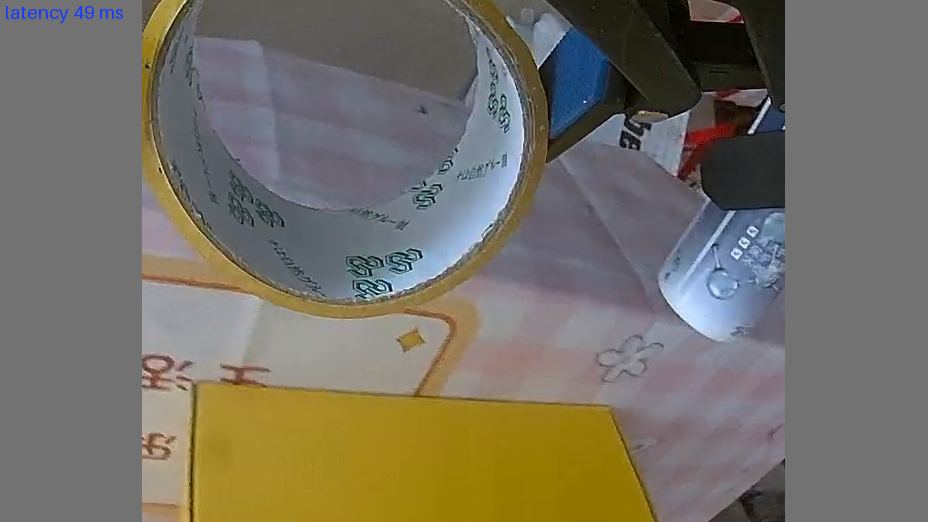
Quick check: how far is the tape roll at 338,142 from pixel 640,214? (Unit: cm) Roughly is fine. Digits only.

21

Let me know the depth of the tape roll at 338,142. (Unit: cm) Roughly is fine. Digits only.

32

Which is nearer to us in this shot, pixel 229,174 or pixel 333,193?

pixel 229,174

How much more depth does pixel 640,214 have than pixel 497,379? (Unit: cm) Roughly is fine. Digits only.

8

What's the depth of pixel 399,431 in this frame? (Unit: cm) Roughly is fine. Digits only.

32

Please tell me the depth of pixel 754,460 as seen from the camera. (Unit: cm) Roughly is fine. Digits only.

52

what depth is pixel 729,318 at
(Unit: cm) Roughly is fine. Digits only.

19

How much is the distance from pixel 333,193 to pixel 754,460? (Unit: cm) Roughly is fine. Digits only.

42

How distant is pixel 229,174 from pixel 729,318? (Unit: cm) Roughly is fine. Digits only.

14

